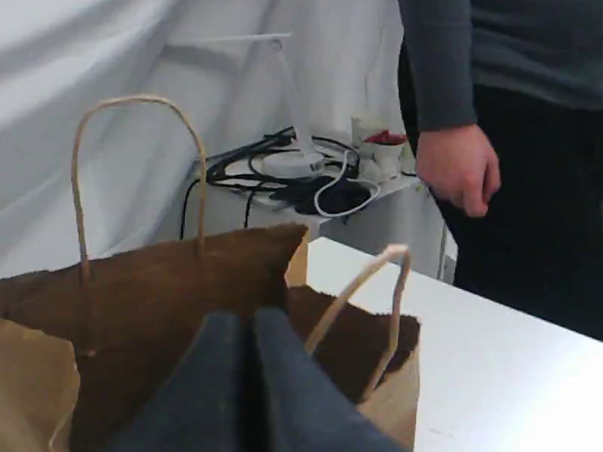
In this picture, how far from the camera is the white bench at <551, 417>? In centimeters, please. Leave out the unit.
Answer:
68.2
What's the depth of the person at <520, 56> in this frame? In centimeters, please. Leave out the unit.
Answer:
100.1
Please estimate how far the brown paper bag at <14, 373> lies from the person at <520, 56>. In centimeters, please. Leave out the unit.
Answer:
86.4
